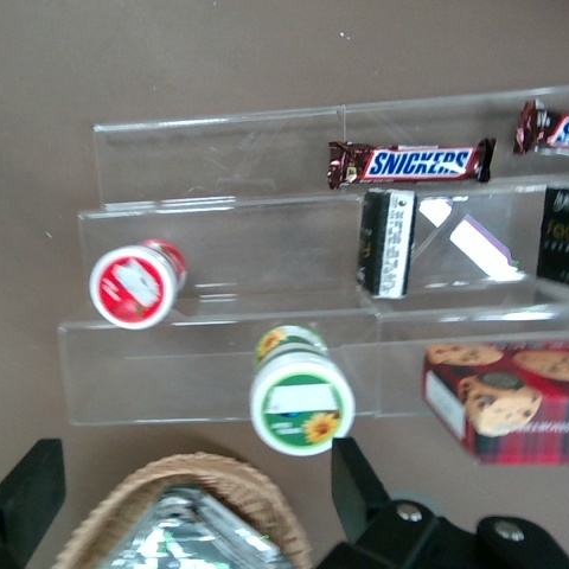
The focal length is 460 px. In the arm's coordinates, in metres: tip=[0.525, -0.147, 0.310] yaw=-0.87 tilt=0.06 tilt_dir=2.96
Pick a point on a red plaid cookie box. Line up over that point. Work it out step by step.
Red plaid cookie box: at (519, 402)
Going straight down, the gripper lands at: (234, 286)
Error right in the picture ≈ 0.159 m
Error up in the picture ≈ -0.026 m
Picture right, in the arm's axes = (cos(yaw), sin(yaw)) = (cos(-0.87), sin(-0.87)) = (0.645, -0.764)
Picture up, in the arm's axes = (-sin(yaw), cos(yaw)) = (0.764, 0.645)
Move = error right × picture right + error up × picture up = 0.159 × (0.645, -0.764) + (-0.026) × (0.764, 0.645) = (0.083, -0.138) m
Target = tip + move = (0.525, -0.147) + (0.083, -0.138) = (0.608, -0.285) m
Length of the move = √(0.083² + (-0.138)²) = 0.161 m
Lined up to begin with (within 0.02 m)? 0.161 ≥ 0.02, so no
